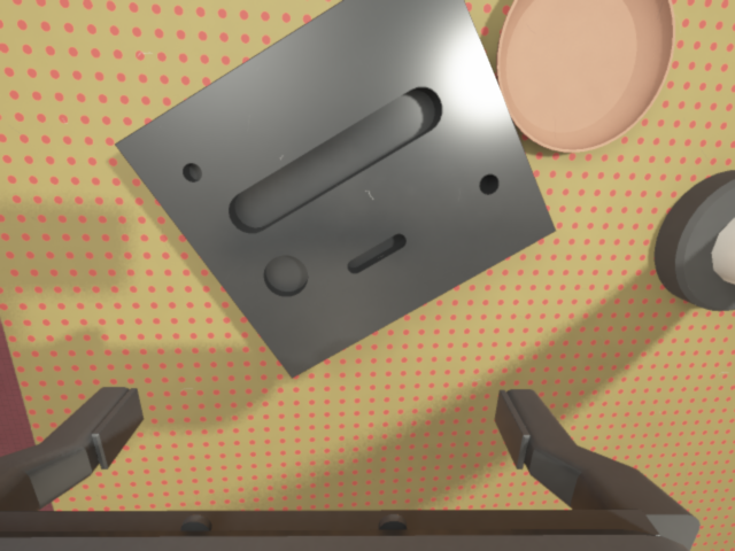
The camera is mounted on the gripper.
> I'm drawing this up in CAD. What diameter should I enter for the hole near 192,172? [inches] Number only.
0.3
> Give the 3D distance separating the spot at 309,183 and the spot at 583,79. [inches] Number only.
6.5
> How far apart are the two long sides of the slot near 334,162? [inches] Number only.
0.8
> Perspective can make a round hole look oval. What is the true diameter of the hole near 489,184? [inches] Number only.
0.4
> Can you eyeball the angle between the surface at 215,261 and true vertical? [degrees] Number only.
90
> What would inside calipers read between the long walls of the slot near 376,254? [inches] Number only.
0.3
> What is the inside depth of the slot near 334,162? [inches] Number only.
0.6
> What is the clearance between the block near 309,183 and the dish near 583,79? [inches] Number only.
0.5
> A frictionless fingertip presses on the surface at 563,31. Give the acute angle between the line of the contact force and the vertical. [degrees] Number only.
0
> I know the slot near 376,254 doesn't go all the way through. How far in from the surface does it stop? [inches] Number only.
0.4
